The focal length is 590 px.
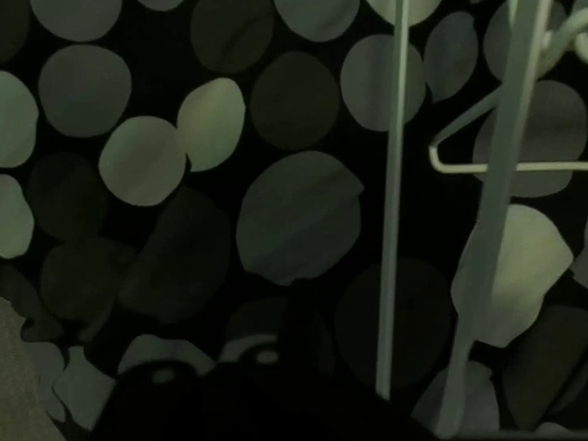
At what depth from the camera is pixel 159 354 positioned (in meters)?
0.385

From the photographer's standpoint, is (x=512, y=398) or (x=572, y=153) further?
(x=572, y=153)

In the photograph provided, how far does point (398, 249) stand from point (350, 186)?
0.049m

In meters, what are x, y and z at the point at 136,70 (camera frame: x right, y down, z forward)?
(-0.092, -0.088, 0.365)

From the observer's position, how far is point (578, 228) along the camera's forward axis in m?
0.365

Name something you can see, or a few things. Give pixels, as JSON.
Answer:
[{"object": "white hanger", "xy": [505, 152]}]

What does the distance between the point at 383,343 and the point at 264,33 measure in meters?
0.198

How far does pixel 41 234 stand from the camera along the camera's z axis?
0.389m

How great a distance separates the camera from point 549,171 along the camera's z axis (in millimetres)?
369

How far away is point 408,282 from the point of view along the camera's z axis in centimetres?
35.8

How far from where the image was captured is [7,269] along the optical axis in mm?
417

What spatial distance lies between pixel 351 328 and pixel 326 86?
0.482ft

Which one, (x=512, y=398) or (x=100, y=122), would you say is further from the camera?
(x=100, y=122)

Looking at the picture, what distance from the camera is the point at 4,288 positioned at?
43.4 cm

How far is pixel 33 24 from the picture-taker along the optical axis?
14.42 inches

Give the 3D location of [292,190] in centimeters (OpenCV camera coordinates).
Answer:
(0.0, -1.8, 35.2)

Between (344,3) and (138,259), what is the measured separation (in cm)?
19.6
